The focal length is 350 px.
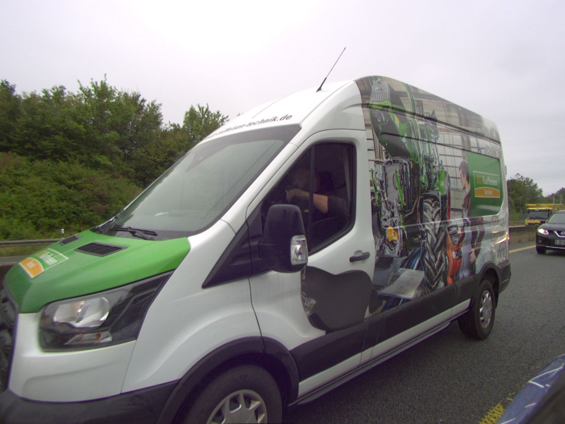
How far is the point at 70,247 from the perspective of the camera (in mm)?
2213

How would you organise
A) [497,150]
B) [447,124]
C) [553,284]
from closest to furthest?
[447,124] < [497,150] < [553,284]

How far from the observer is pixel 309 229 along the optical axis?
8.52ft

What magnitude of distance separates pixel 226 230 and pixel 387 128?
1.99m

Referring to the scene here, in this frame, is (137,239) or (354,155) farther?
(354,155)

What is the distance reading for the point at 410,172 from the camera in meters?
3.15

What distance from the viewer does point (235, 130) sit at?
120 inches

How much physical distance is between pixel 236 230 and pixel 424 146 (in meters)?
2.05

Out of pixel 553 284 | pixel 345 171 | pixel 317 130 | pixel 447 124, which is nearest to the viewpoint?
pixel 317 130

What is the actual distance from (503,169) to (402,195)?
273 cm

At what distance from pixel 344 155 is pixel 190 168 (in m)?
1.55

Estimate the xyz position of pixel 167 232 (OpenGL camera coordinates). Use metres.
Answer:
(-0.71, -0.12, -2.13)

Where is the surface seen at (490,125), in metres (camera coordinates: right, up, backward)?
(2.66, 1.07, -4.69)

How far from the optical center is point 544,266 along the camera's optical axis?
406 inches

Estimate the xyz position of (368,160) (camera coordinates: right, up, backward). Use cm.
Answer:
(66, 38, -275)

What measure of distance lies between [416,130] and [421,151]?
23 centimetres

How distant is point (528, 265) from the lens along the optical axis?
10400mm

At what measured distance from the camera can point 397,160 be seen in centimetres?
300

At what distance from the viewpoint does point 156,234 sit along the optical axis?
7.16 ft

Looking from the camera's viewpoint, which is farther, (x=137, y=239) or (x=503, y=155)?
(x=503, y=155)

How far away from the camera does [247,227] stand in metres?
3.78

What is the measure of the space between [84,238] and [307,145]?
1.70m
